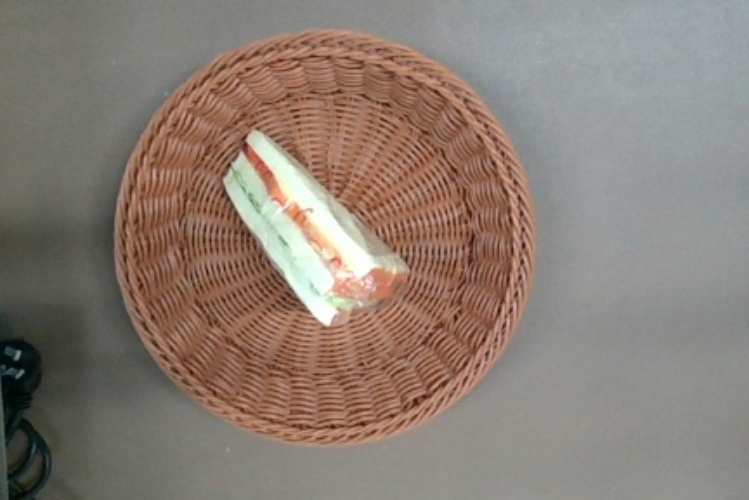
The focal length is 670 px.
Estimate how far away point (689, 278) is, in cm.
53.6
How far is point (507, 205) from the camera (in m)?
0.467
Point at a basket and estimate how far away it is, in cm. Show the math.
Location: (382, 122)
Edge pixels: (115, 237), (533, 237)
Size in pixels = 533 - 115 = 418 px
Actual size: about 28.9 cm
Distance from the camera = focal length * actual size / size in pixels = 670 * 28.9 / 418 = 46.3 cm
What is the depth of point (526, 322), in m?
0.544
